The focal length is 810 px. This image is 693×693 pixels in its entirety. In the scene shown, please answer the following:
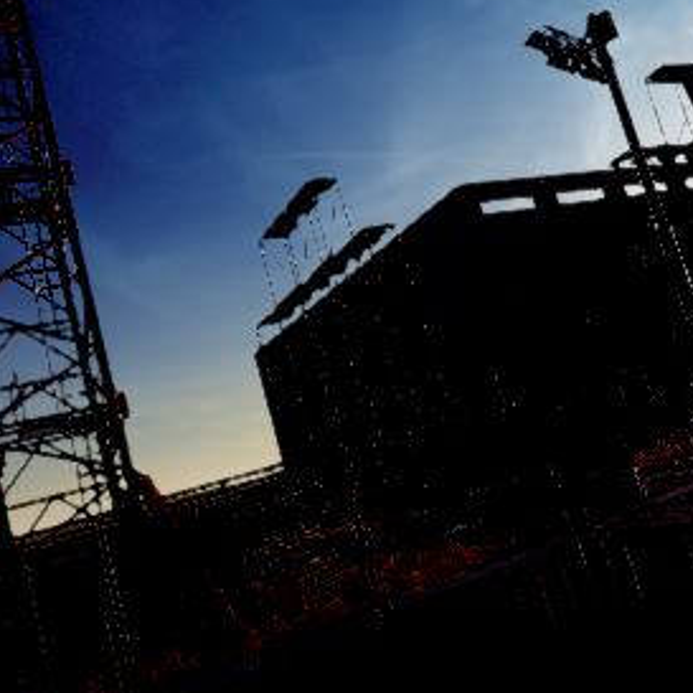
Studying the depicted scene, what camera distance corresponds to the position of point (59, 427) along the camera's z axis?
57.7ft

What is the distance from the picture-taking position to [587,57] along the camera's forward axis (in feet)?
68.8

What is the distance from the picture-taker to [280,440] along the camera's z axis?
180 ft

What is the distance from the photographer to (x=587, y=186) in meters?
34.1

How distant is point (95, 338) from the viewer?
16727 millimetres

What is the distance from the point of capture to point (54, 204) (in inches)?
692

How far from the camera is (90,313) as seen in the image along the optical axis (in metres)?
16.8
